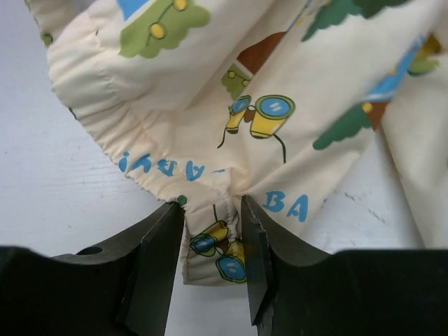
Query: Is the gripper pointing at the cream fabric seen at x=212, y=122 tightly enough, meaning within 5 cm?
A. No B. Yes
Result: B
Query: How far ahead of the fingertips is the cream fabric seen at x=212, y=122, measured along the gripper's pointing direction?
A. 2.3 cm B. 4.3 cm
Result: B
